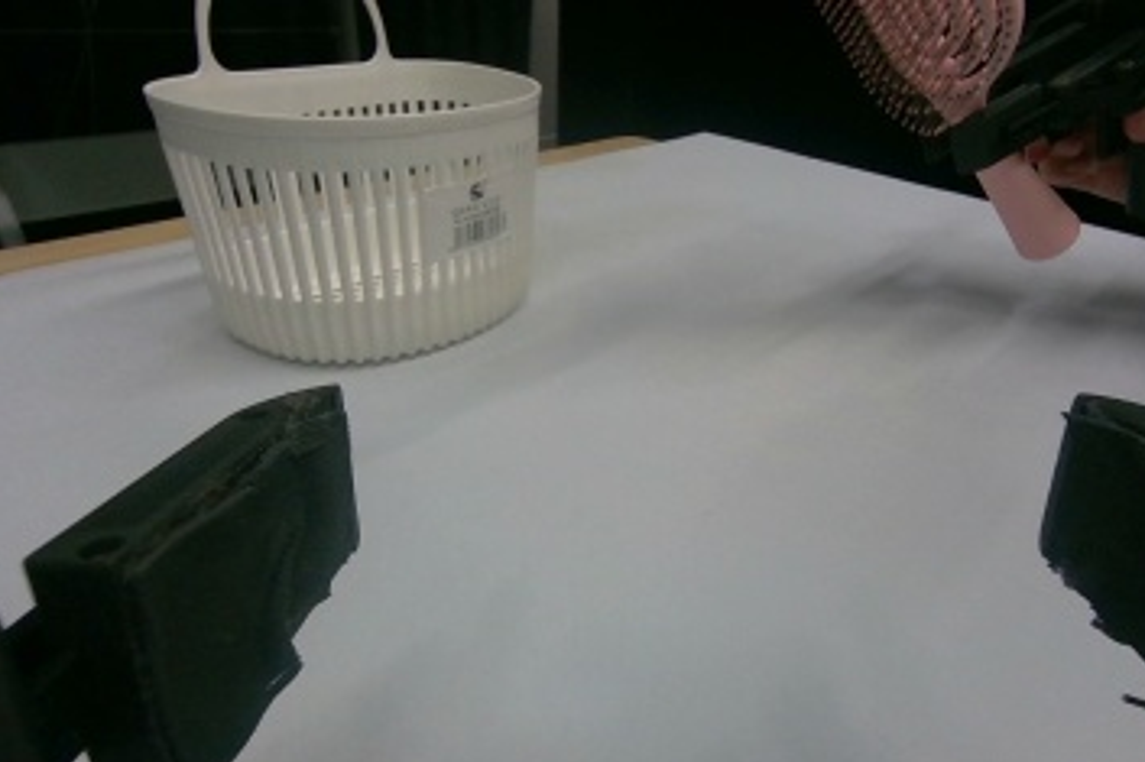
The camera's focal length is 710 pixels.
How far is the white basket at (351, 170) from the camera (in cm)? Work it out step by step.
True span: about 13.8 cm
Edges: (176, 181), (533, 181)
Apparent span = 533 - 176 = 357 px
Depth = focal length * true span / apparent span = 710 * 13.8 / 357 = 27.4 cm
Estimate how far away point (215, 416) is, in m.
0.260
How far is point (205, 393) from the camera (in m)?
0.272
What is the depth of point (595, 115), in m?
1.495
